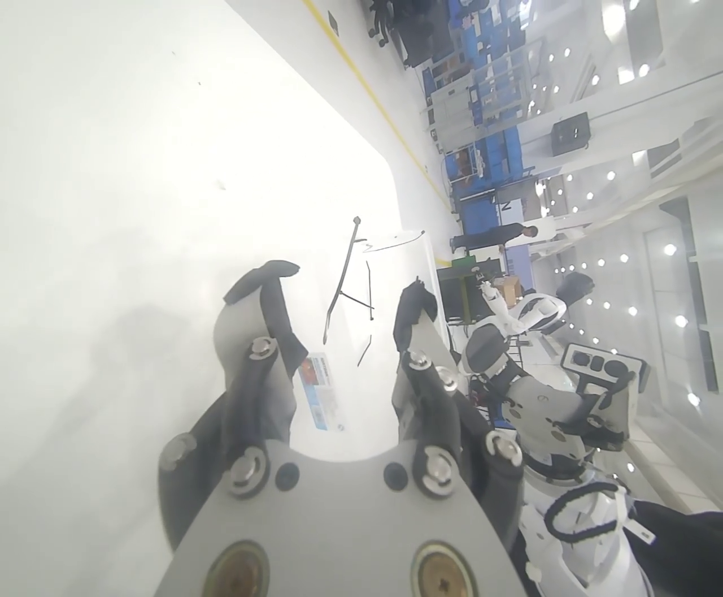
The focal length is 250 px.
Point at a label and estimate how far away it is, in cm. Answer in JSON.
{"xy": [317, 384], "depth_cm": 18.0}
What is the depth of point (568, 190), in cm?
603.3
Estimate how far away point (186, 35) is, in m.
0.20
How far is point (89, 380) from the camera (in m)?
0.13
